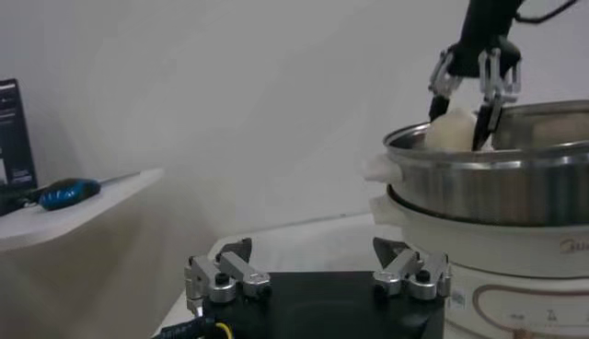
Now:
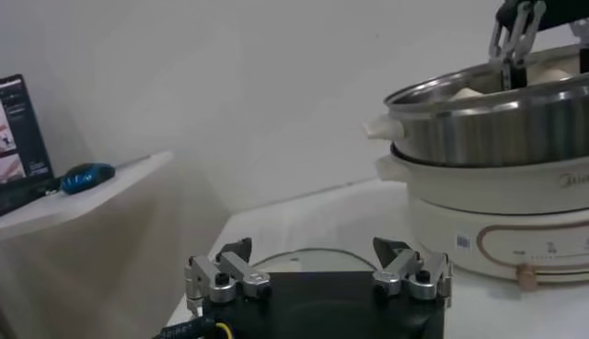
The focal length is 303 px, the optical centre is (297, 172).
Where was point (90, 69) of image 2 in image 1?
[89, 80]
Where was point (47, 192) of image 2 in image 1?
[26, 204]
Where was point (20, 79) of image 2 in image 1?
[14, 84]
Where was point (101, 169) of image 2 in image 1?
[86, 186]
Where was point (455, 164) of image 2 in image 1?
[453, 216]
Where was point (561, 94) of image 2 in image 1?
[565, 158]
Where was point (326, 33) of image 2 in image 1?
[329, 65]
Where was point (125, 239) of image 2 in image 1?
[105, 254]
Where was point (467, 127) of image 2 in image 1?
[467, 181]
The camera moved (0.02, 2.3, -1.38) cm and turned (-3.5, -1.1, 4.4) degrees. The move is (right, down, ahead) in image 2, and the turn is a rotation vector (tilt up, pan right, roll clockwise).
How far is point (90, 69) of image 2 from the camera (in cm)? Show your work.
In image 1: (89, 80)
Lens distortion: small
Corrected for the turn = (89, 80) rotated by (3.5, 1.1, -4.4) degrees = (86, 77)
Disparity in y = 77 − 69 = 8 px, too small to triangulate
Estimated depth ≈ 72.1 cm
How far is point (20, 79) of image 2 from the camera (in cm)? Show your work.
In image 1: (14, 84)
Lens distortion: small
Corrected for the turn = (14, 84) rotated by (3.5, 1.1, -4.4) degrees = (13, 87)
Disparity in y = 87 − 79 = 8 px, too small to triangulate
Estimated depth ≈ 67.8 cm
